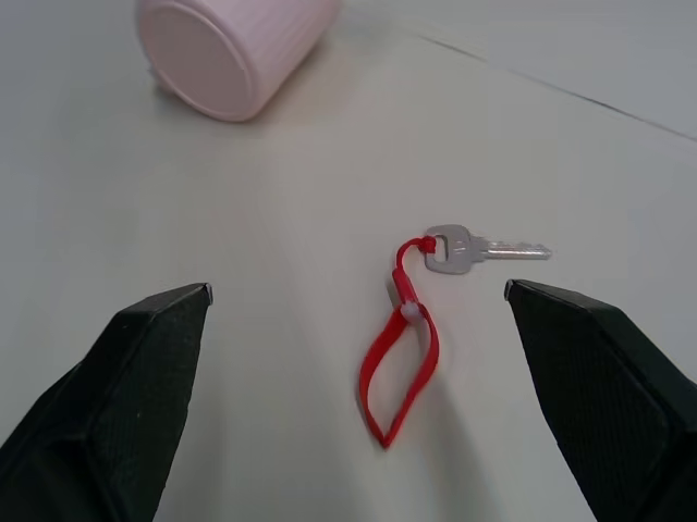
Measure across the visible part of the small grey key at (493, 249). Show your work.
Actual size ~ 4.2 cm
Endpoints: (445, 249), (548, 249)
Apparent size = 548 - 445 = 103 px
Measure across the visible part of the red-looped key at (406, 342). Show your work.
Actual size ~ 2.0 cm
Endpoints: (380, 334), (437, 352)
Apparent size = sqrt((437 - 380)**2 + (352 - 334)**2) = 60 px
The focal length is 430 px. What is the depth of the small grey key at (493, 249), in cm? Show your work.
Distance = focal length * actual size / apparent size = 430 * 4.2 / 103 = 17.5 cm
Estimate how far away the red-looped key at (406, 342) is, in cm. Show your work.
Distance = focal length * actual size / apparent size = 430 * 2.0 / 60 = 14.3 cm
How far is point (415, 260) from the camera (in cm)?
17.2
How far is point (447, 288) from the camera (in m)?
0.164
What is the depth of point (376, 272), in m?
0.168
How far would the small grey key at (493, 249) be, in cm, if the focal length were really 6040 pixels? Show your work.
Distance = focal length * actual size / apparent size = 6040 * 4.2 / 103 = 246.3 cm
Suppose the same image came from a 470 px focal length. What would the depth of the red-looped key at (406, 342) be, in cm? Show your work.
Distance = focal length * actual size / apparent size = 470 * 2.0 / 60 = 15.7 cm
